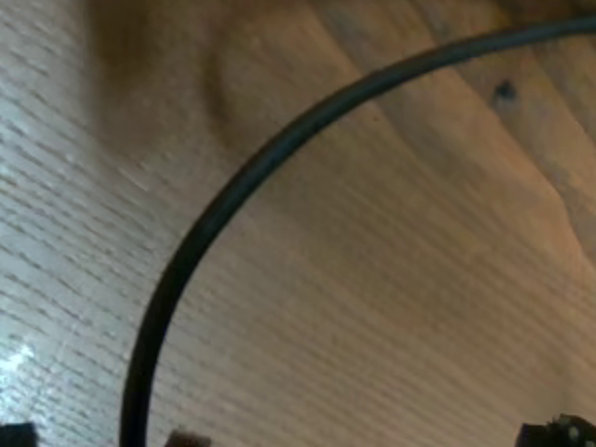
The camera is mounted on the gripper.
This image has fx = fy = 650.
<question>Tell me the distance from the viewpoint to the surface at (173,203). Measure in m. A rough figure will do. Just the number.</question>
<answer>0.15</answer>
<question>The surface at (360,132) is how far from the camera? Measure in m. A rough figure will do. Just the number.</question>
<answer>0.15</answer>
<question>How much further from the lens than the surface at (320,58) is the surface at (511,334)? Measure in m. A rough figure will do. Just the number.</question>
<answer>0.04</answer>
<question>Work out how far the surface at (126,112) is from the camera's viewpoint. Measure in m. A rough figure will do. Just the number.</question>
<answer>0.14</answer>
<question>distance camera the surface at (406,318)
Measure in m. A rough figure will do. Just the number.</question>
<answer>0.18</answer>
<question>is the surface at (422,54) closer than 0.11 m to the camera
Reply YES or NO.</question>
<answer>NO</answer>
<question>Please compute the straight-line distance between the surface at (406,318) and the surface at (422,54). Measure in m. A rough figure will do. Just the number.</question>
<answer>0.07</answer>
